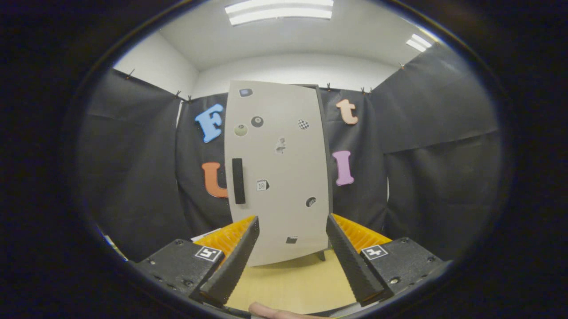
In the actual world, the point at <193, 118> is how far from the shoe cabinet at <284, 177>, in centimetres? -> 118.5
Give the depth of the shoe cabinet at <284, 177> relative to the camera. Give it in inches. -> 18.4
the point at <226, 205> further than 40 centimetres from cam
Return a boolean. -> true
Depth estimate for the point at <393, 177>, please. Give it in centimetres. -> 104.9
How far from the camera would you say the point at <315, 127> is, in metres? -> 0.531
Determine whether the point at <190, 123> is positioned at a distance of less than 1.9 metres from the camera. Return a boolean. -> true
